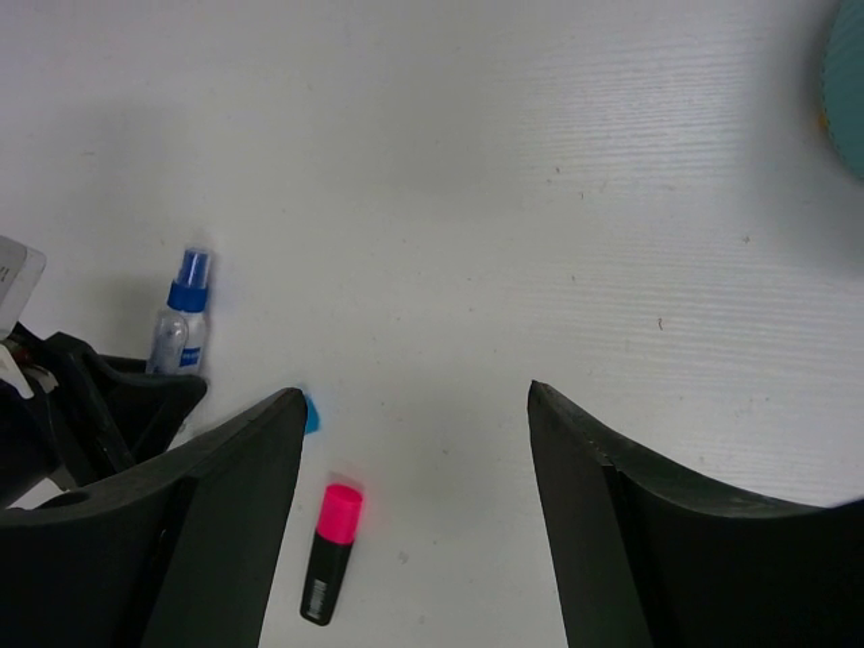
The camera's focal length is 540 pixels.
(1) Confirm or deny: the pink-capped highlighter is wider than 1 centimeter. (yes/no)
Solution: yes
